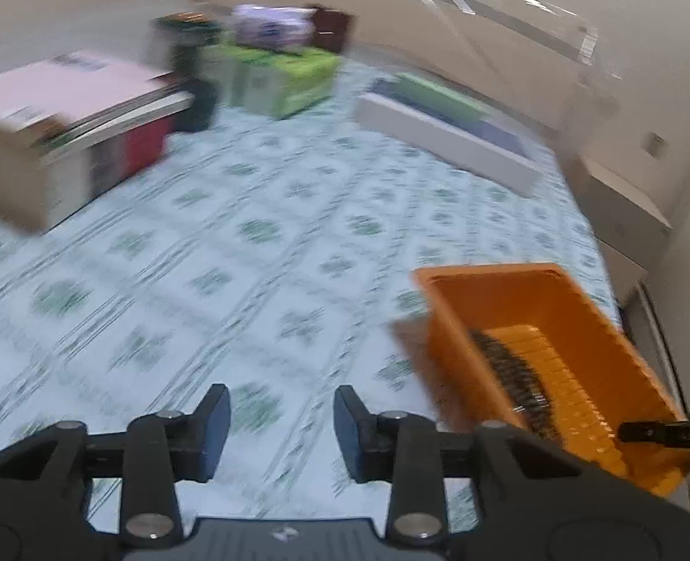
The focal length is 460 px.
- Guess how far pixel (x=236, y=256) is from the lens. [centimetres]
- 41 centimetres
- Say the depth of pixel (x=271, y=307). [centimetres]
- 37 centimetres
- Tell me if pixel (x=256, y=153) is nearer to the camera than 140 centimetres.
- Yes
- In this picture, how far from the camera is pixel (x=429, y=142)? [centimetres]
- 77 centimetres
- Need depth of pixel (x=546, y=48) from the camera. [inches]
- 56 inches
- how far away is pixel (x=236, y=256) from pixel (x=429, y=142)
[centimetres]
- 49 centimetres
